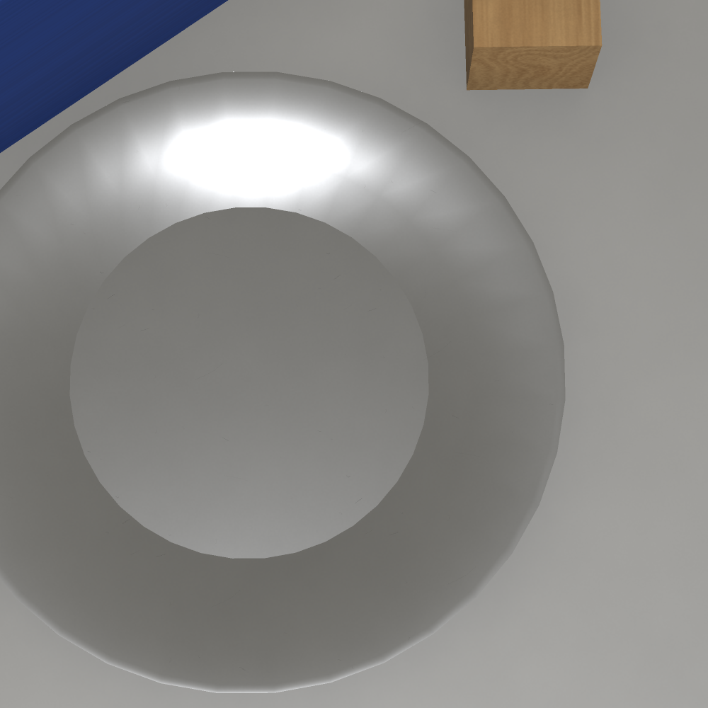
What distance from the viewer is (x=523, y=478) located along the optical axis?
77.2cm

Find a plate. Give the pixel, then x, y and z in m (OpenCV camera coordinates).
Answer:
(265, 382), at (-0.033, 0.011, 0.791)

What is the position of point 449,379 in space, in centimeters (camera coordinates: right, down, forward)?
(3.5, 0.9, 78.9)

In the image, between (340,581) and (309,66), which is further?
(309,66)

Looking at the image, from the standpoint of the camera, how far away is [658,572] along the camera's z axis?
2.562 feet

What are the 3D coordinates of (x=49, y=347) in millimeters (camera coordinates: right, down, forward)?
(-111, -2, 791)

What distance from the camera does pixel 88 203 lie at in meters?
0.80

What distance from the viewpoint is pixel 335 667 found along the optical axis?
29.79 inches

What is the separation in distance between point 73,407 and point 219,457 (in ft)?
0.19

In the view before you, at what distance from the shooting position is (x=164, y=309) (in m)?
0.80

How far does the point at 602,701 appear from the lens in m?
0.77

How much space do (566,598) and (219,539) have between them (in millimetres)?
127

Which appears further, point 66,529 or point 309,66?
point 309,66

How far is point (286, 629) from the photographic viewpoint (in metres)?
0.76

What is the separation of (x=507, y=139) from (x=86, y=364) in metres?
0.18

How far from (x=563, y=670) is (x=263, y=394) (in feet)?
0.48

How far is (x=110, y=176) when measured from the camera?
799 mm
